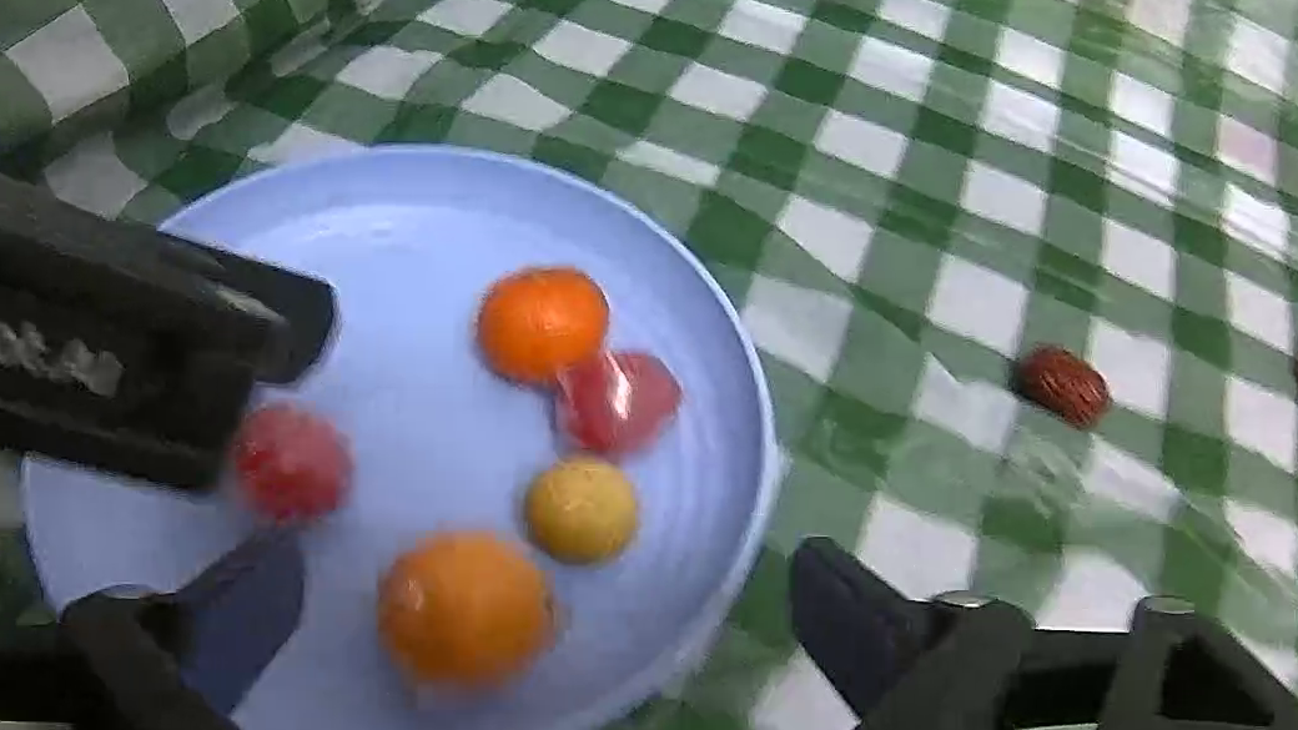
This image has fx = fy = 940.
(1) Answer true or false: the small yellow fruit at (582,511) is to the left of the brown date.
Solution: True.
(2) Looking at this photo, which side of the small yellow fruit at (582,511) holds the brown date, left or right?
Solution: Right.
